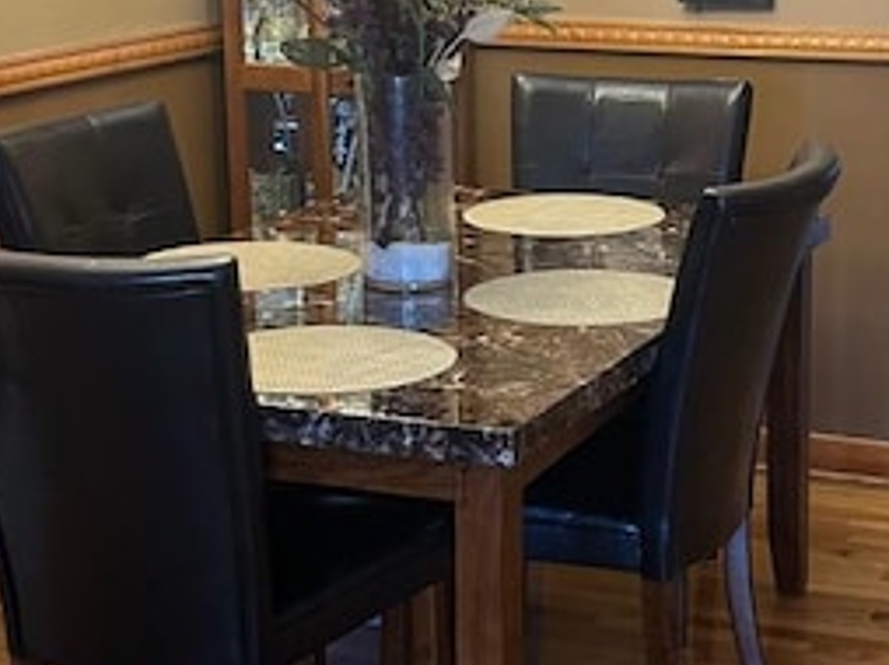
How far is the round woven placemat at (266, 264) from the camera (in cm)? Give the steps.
Opposite edges: (148, 264), (357, 256)
Actual size ≈ 33.1 cm
Apparent size = √((357 − 148)² + (264 − 256)²) = 209 px
Focal length ≈ 2190 px
Distance from the camera = focal length × actual size ÷ apparent size = 2190 × 33.1 ÷ 209 = 346.8 cm
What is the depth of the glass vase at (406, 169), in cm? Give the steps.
Opposite edges: (402, 71), (413, 296)
Actual size ≈ 33.9 cm
Apparent size = √((413 − 402)² + (296 − 71)²) = 225 px
Distance from the camera = focal length × actual size ÷ apparent size = 2190 × 33.9 ÷ 225 = 330.0 cm
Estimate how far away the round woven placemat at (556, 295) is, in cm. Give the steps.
Opposite edges: (462, 297), (672, 297)
Actual size ≈ 31.1 cm
Apparent size = 672 − 462 = 210 px
Distance from the camera = focal length × actual size ÷ apparent size = 2190 × 31.1 ÷ 210 = 324.3 cm
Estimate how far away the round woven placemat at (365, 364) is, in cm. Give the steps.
Opposite edges: (249, 367), (458, 355)
Actual size ≈ 27.5 cm
Apparent size = √((458 − 249)² + (367 − 355)²) = 209 px
Distance from the camera = focal length × actual size ÷ apparent size = 2190 × 27.5 ÷ 209 = 288.2 cm
